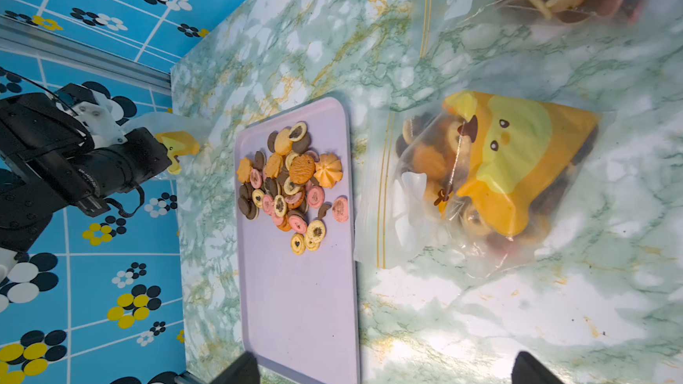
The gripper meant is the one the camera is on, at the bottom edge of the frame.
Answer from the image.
Prompt: The ziploc bag at (x=490, y=153) within 100 millimeters of the fingers' ends?
Response: No

Prompt: The lilac tray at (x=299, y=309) within 170 millimeters of the fingers' ends?
Response: No

